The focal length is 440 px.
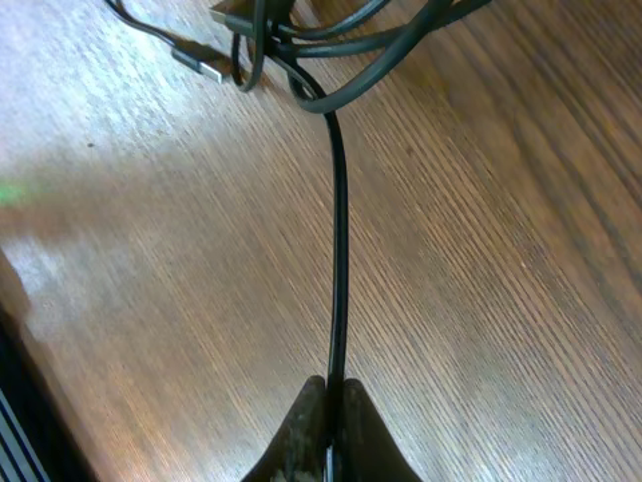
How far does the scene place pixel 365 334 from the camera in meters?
0.18

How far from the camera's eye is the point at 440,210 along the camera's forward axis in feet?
0.53

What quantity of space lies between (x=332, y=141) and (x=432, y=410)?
0.382 feet

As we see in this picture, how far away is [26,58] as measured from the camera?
0.25 meters

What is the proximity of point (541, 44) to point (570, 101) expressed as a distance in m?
0.02

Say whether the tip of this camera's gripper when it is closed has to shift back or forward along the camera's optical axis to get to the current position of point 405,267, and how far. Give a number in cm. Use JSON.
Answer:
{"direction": "forward", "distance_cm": 7.7}

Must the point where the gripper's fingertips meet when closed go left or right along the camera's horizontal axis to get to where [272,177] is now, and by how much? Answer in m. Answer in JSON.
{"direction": "left", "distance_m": 0.025}

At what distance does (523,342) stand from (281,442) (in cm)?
12.2

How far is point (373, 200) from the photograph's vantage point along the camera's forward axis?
0.17 metres

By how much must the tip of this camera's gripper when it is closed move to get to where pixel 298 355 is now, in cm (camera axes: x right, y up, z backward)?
(-1.4, -1.8, -10.6)

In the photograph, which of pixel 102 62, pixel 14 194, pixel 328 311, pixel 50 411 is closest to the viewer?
pixel 328 311

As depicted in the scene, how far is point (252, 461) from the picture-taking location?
22.5 centimetres

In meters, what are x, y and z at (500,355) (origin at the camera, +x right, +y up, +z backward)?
(0.068, -0.043, -0.160)

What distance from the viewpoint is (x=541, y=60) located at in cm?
13.9

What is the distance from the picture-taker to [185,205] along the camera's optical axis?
0.712 ft

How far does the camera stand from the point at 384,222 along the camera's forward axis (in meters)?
0.17

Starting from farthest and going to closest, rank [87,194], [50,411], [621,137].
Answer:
[50,411], [87,194], [621,137]

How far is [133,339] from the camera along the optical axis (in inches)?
9.86

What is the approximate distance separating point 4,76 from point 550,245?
0.31 m

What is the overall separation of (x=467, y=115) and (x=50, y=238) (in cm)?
25.0

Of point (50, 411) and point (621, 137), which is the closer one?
point (621, 137)

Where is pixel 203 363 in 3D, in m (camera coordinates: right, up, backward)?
(-0.061, -0.064, -0.229)

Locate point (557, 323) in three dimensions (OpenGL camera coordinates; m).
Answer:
(0.084, -0.029, -0.150)

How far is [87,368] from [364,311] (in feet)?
0.63

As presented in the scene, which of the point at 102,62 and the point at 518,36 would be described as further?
the point at 102,62

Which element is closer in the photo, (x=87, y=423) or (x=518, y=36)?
(x=518, y=36)

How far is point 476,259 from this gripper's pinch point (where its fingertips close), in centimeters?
8.8
